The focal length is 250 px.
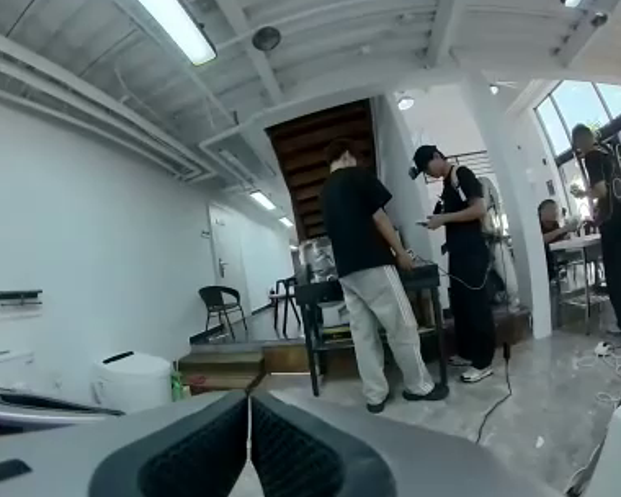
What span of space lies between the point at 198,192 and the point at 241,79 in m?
1.970

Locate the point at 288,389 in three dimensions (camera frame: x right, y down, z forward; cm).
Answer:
(-14.1, 116.5, 186.0)

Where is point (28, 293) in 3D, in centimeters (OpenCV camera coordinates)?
(-175.4, 26.1, 90.6)

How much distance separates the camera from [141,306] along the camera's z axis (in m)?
1.959

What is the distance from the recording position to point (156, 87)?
1831mm

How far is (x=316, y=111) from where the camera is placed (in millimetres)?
2792

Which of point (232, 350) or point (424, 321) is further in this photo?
point (232, 350)

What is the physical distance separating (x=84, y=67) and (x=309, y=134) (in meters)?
2.520

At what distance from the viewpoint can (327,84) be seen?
235.7 cm

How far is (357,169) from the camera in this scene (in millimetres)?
1508

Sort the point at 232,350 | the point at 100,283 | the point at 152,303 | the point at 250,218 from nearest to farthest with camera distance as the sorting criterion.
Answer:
the point at 100,283, the point at 152,303, the point at 232,350, the point at 250,218

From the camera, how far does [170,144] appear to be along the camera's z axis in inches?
88.80

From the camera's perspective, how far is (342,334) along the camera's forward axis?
6.621 feet

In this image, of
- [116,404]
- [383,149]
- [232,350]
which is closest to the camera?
[116,404]

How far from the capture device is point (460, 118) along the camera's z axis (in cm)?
298.4

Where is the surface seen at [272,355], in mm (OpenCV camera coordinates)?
(-345, 1045, 2258)

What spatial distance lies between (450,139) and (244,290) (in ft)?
13.615

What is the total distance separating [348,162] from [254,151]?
6.850 ft

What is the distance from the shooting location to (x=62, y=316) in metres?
1.146

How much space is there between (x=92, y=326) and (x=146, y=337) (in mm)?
616

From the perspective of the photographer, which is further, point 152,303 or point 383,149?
point 383,149

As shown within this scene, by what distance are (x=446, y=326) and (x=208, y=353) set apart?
2.380m

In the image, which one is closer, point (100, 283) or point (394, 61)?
point (100, 283)
